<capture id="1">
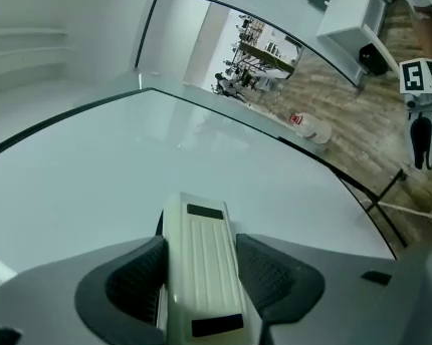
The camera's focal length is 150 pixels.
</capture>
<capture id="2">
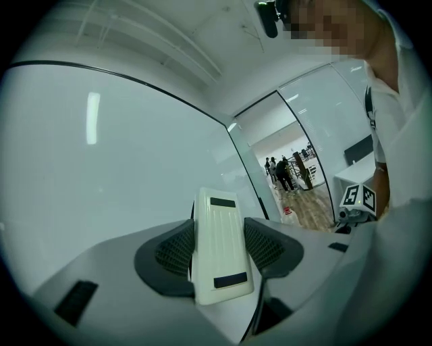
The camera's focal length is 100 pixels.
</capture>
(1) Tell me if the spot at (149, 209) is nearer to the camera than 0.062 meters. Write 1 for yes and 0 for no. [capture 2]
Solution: 0
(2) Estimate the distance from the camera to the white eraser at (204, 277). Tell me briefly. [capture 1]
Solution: Roughly 0.084 meters from the viewpoint.
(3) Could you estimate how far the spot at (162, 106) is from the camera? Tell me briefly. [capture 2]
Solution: Somewhere near 0.274 meters.
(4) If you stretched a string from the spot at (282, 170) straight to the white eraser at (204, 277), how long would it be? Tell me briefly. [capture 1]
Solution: Just about 0.333 meters.
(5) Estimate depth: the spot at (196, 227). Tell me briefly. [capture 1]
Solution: Estimated at 0.100 meters.
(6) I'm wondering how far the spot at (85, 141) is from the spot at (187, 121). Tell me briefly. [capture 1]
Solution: Around 0.245 meters, point to point.
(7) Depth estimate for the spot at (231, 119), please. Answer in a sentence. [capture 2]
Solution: Its depth is about 1.612 meters.
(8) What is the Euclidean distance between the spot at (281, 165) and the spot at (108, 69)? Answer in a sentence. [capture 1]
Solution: My estimate is 1.923 meters.
